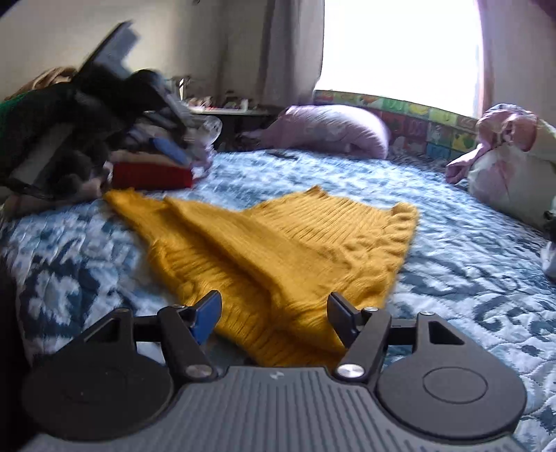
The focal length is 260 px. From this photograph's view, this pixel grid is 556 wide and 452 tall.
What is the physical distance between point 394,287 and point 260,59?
214.1cm

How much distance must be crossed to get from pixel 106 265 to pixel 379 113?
182.0 cm

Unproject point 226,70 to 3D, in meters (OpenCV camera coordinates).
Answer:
(-0.467, -1.560, 2.061)

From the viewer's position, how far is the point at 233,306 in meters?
0.188

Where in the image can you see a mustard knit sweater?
(278, 250)

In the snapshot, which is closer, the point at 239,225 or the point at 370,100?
the point at 239,225

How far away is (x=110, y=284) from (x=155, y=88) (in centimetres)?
19.0

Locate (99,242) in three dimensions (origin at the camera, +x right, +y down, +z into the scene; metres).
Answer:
(-0.230, 0.010, 0.282)

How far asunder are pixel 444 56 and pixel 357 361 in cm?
210.5

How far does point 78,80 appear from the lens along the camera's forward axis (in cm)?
12.3

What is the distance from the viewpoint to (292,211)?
1.300 feet

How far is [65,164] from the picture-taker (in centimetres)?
14.0

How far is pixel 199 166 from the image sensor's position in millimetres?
527

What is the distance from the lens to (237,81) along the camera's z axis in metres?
2.023

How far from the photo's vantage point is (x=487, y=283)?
0.261m

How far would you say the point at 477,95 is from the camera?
1.190 metres

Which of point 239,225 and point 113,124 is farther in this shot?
point 239,225

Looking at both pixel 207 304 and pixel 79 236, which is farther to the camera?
pixel 79 236

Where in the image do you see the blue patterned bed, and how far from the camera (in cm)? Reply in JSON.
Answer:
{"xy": [469, 271], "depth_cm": 28.8}
